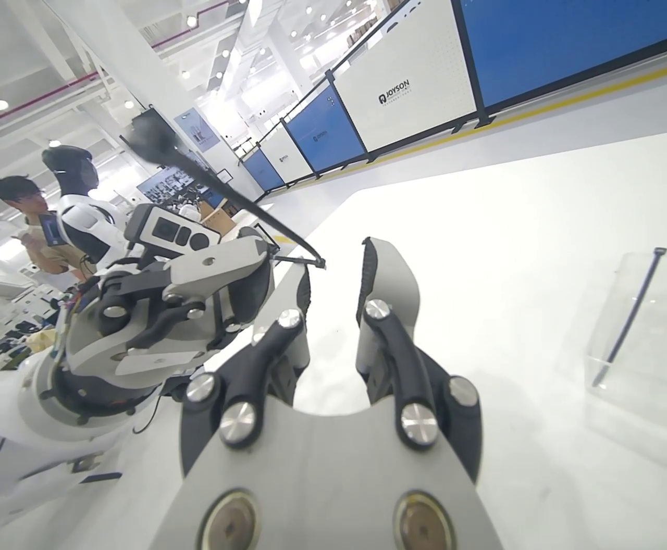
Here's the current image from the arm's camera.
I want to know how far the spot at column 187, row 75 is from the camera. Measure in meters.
4.32 m.
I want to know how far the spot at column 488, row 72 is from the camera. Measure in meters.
1.90 m.
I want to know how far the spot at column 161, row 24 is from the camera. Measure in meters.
3.60 m.
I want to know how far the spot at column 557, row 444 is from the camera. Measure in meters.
0.15 m.
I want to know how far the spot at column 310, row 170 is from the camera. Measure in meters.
4.13 m.
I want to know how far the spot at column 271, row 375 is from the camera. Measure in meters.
0.07 m.
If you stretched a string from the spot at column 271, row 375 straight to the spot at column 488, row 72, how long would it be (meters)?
2.66 m.
